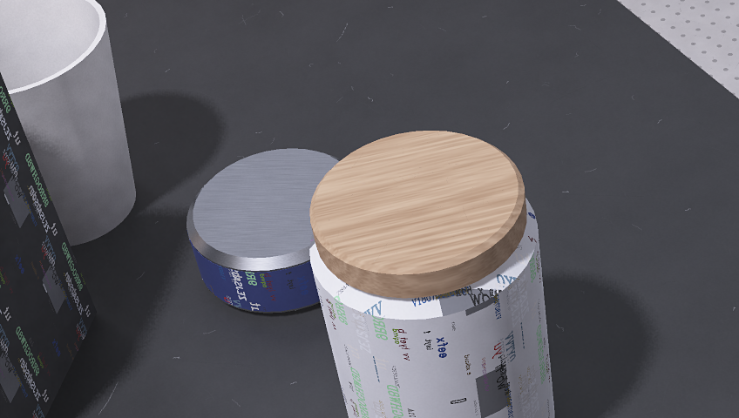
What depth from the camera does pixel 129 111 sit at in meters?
0.76

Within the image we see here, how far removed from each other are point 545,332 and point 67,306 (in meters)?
0.23

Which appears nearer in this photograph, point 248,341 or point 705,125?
point 248,341

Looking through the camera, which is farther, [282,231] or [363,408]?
[282,231]

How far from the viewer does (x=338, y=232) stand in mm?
460

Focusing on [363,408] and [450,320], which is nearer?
[450,320]

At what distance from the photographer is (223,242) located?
0.61 metres

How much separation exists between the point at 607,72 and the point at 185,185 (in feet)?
0.76

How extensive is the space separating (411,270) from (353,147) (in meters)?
0.27

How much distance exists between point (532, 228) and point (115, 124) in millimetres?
261

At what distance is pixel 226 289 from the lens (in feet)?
2.02

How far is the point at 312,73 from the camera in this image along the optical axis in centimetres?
76.1

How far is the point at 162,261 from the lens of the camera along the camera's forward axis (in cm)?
65.9

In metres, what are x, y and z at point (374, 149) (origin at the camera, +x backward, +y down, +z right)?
(-0.491, -0.022, 0.002)

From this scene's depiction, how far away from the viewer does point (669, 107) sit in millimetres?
691

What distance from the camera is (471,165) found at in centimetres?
47.6

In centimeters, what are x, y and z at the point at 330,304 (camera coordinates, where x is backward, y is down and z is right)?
(-47.2, 3.3, -1.4)
